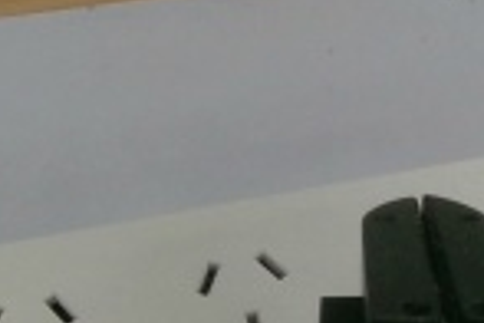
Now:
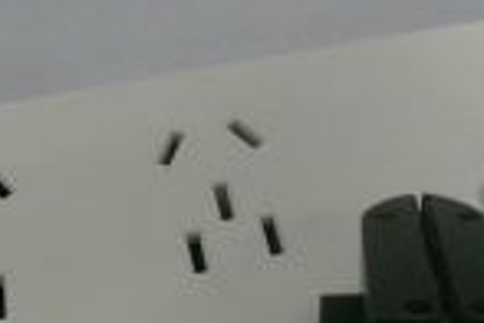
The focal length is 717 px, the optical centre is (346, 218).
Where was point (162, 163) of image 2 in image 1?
[201, 293]
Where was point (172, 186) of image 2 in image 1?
[211, 315]
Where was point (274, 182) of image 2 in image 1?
[298, 312]
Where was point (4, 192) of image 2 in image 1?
[68, 318]
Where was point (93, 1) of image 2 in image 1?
[123, 112]
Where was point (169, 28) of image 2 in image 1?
[192, 140]
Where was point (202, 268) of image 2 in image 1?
out of view
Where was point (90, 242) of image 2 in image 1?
out of view
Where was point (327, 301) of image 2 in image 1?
on the gripper
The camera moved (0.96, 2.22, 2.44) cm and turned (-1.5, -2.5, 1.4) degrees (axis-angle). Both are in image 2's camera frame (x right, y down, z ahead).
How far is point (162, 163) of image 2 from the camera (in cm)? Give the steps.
Match in image 1: (201, 293)
Lens distortion: small
With the camera's turn undone = (201, 293) rotated by (1.5, 2.5, -1.4) degrees = (235, 277)
Parallax in y = 277 − 163 = 114 px
Pixels from centre = 277 − 218 = 59 px
Depth = (focal length × move down − pixels from centre × move ahead) / parallax = (717 × 2.22 − 59 × 2.44) / 114 = (1591.74 − 143.96) / 114 = 1447.78 / 114 = 12.7 cm
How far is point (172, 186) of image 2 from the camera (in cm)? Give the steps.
Match in image 1: (211, 315)
Lens distortion: small
With the camera's turn undone = (211, 315) rotated by (1.5, 2.5, -1.4) degrees = (246, 298)
Parallax in y = 298 − 186 = 112 px
Pixels from centre = 298 − 218 = 80 px
Depth = (focal length × move down − pixels from centre × move ahead) / parallax = (717 × 2.22 − 80 × 2.44) / 112 = (1591.74 − 195.2) / 112 = 1396.54 / 112 = 12.5 cm
